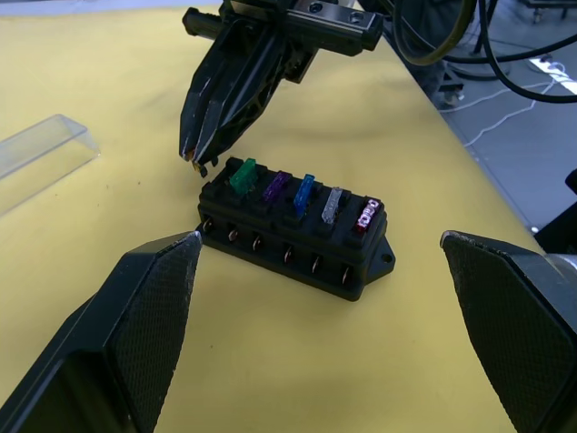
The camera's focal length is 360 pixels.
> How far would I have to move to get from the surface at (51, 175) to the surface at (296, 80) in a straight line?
About 175 mm apart.
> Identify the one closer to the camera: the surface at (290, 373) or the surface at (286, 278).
It looks like the surface at (290, 373) is nearer.
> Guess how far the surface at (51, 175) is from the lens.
About 238 mm.
